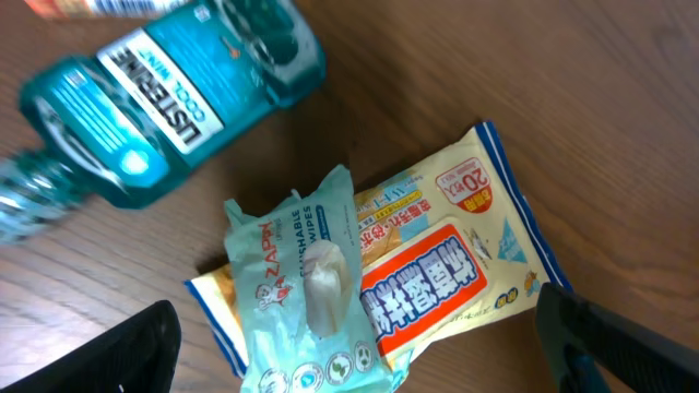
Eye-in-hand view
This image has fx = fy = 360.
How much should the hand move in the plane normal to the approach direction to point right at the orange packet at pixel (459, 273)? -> right 0.065 meters / down 0.056 meters
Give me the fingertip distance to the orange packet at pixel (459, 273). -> 0.130 meters
